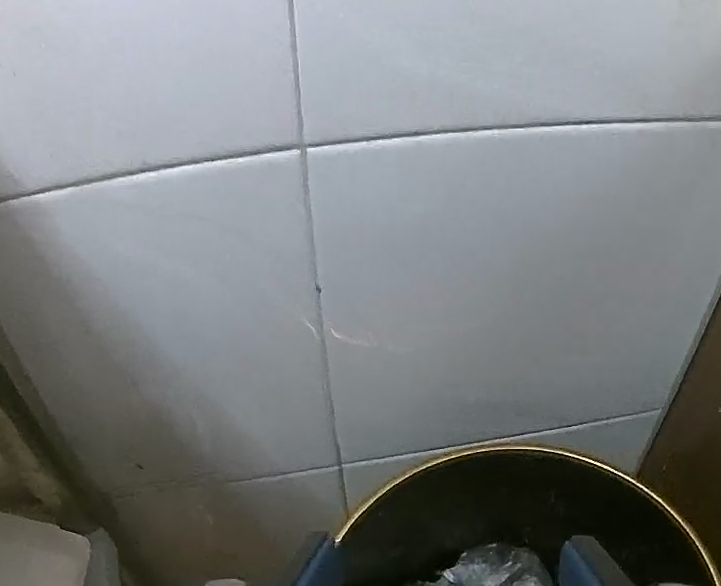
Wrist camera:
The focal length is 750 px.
Question: What's the z-distance of point 25,212 from the camera? [millimetres] Number only.
Answer: 298

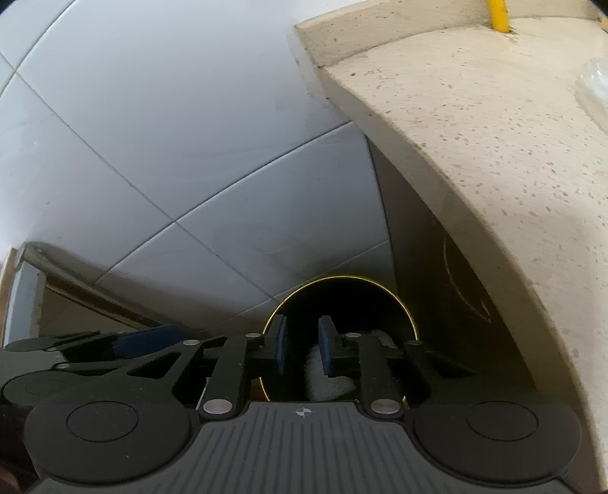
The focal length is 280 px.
Question: What's the z-distance of point 524,195 from the camera? [millimetres] Number only.
Answer: 90

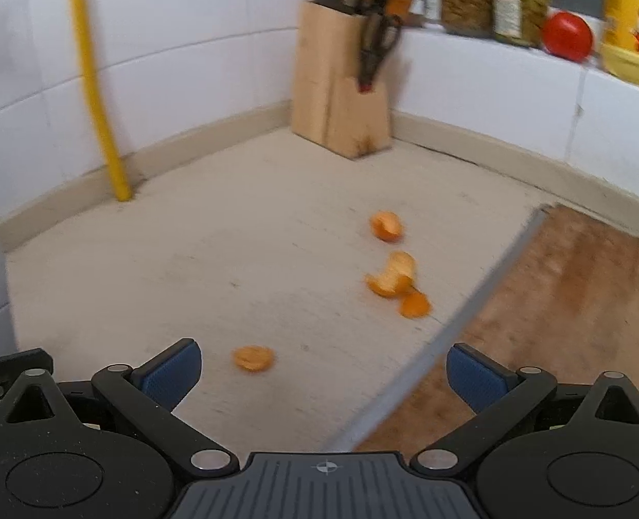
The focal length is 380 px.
Question: What's the z-distance of point 601,405 from the camera? [millimetres] Number only.
Answer: 64

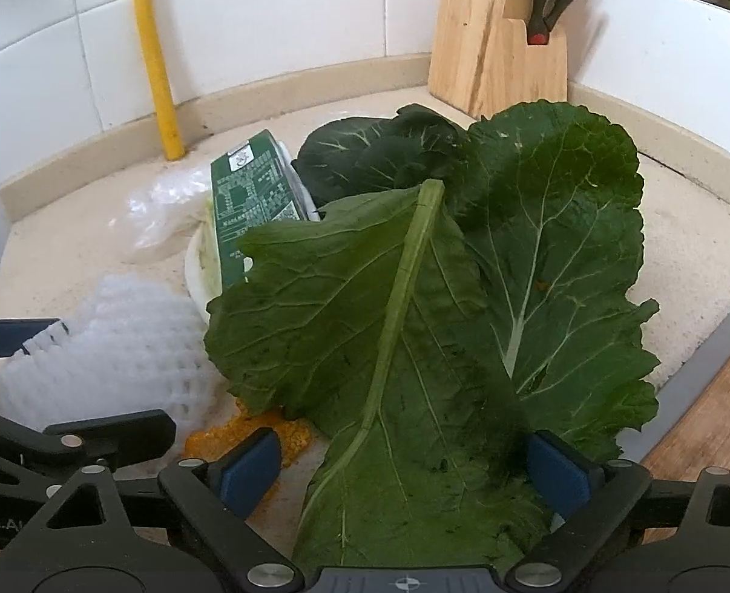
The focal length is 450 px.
Question: What's the z-distance of point 677,314 from the camera? [millimetres] Number only.
Answer: 199

